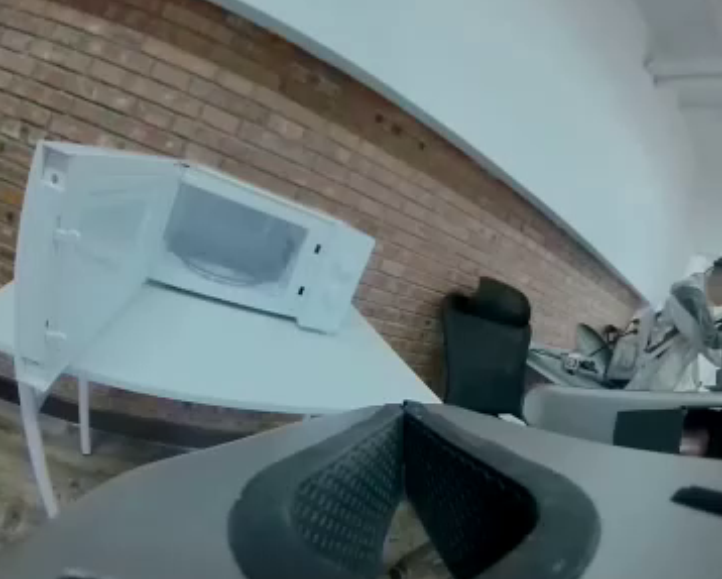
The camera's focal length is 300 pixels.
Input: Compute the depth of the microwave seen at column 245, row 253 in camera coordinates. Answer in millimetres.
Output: I'd estimate 848 millimetres.
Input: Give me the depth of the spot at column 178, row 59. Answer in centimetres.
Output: 65.7 centimetres, roughly.
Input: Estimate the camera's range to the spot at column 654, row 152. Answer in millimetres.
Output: The camera is 1359 millimetres from the spot at column 654, row 152.
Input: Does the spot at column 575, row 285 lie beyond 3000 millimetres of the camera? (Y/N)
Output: N
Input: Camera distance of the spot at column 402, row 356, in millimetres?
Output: Somewhere near 1315 millimetres.
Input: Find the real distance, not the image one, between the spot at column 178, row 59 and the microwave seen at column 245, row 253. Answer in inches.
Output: My estimate is 23.5 inches.
